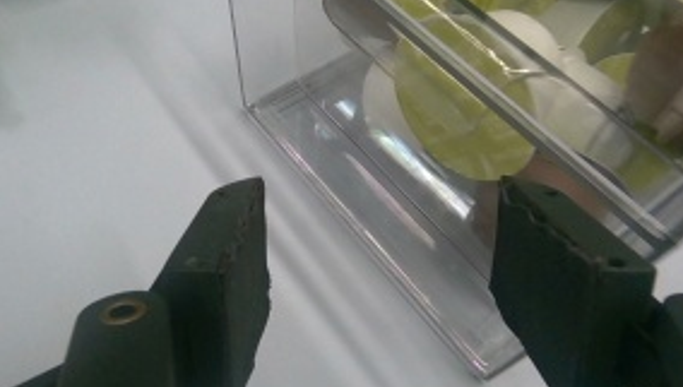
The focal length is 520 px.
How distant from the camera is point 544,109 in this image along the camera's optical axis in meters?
0.133

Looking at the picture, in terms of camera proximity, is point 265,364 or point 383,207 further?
point 383,207

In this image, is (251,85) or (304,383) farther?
(251,85)

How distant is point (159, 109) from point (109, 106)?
23 mm

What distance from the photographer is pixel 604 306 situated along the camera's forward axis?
7.2 centimetres

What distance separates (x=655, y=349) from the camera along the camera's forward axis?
0.227 ft

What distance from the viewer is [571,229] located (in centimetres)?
8.1

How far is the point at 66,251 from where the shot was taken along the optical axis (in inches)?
7.89

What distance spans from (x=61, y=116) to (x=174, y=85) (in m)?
0.052

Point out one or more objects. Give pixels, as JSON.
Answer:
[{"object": "clear box", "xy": [453, 260]}]

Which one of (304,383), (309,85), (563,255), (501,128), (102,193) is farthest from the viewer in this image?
(309,85)

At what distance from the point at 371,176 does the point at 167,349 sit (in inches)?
6.70

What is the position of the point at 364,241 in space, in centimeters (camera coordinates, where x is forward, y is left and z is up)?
(21.1, -0.9, -1.9)

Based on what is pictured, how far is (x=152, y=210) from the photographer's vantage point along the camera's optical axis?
0.212 m

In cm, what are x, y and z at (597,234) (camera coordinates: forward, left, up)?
(7.9, -3.9, -0.6)

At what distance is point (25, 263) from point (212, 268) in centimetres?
16.2

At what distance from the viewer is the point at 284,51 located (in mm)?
228

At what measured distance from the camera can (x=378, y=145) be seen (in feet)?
0.741
